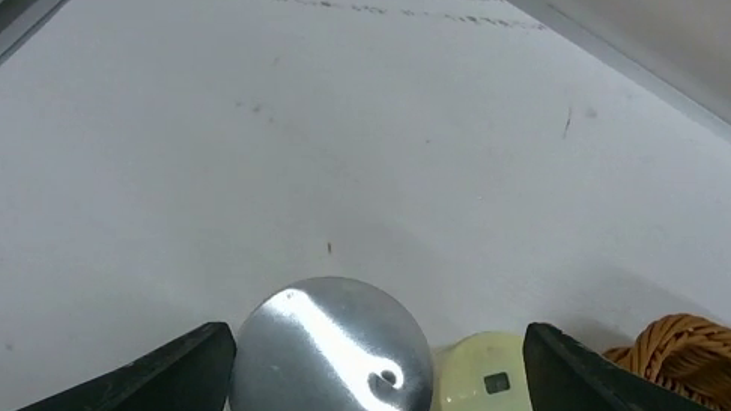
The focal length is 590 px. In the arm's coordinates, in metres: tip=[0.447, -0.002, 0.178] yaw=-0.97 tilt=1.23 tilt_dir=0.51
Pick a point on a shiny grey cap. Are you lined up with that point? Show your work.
Shiny grey cap: pixel (331, 398)
Where the gripper would land, going straight down: (365, 348)
Gap right in the image ≈ -0.008 m
Gap up in the image ≈ -0.014 m
Image right, in the arm's axes = (cos(yaw), sin(yaw)) = (cos(-0.97), sin(-0.97)) = (0.565, -0.825)
Image up, in the arm's axes = (-sin(yaw), cos(yaw)) = (0.825, 0.565)
Move = gap right * image right + gap up * image up = -0.008 * (0.565, -0.825) + (-0.014) * (0.825, 0.565) = (-0.016, -0.001) m
Target = tip + move = (0.447, -0.002) + (-0.016, -0.001) = (0.431, -0.003) m
Distance to move = sqrt((-0.016)^2 + (-0.001)^2) = 0.016 m
Lined up (within 0.02 m)? 0.016 < 0.02, so yes
